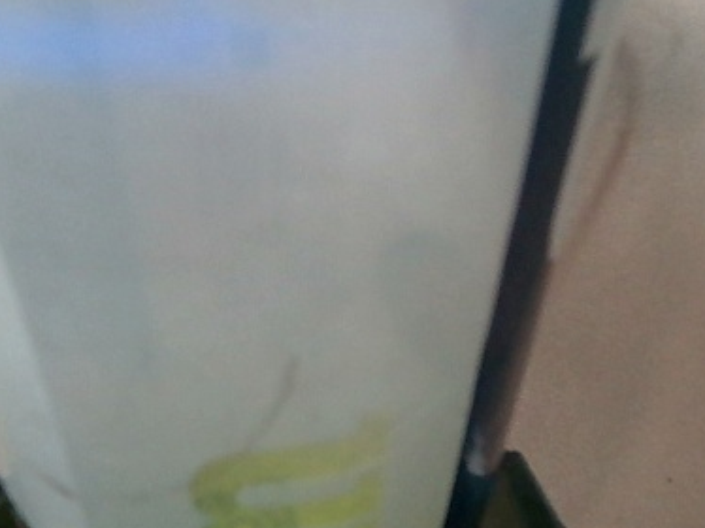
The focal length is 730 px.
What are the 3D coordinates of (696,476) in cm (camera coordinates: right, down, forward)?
(10.7, 6.6, 23.7)

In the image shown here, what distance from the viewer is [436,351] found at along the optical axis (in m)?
0.09

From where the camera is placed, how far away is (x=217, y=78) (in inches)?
2.60

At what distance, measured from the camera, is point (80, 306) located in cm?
7.7

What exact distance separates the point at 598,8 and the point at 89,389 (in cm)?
17.3

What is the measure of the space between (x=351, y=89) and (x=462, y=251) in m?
0.03

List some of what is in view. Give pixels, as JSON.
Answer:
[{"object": "clear ball tube", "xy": [236, 231]}]

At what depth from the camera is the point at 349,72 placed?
0.07 m

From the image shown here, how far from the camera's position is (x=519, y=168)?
0.14 m

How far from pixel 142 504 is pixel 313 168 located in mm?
52

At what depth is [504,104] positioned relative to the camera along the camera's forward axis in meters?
0.09

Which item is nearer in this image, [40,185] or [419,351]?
[40,185]

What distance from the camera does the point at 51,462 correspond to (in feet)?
0.30

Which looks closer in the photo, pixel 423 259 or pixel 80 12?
pixel 80 12

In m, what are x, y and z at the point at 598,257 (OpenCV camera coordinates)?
(0.101, -0.003, 0.307)

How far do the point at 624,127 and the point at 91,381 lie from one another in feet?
1.15

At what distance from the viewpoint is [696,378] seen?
0.27 meters
